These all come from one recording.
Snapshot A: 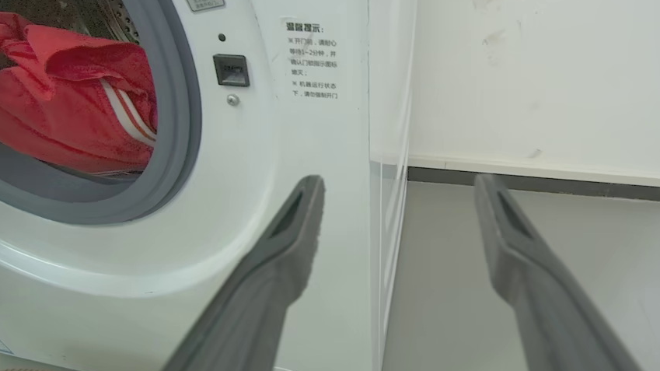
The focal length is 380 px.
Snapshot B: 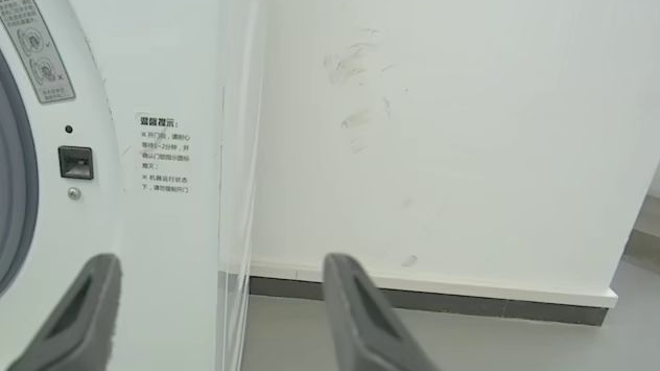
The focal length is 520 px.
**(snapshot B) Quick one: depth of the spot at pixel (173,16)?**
It's 10.9 inches away.

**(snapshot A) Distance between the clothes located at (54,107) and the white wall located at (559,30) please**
~31.6 inches

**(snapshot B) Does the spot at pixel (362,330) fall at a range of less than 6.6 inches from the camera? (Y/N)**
Y.

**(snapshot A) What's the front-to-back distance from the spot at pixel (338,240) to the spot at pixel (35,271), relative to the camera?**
5.9 inches more distance.

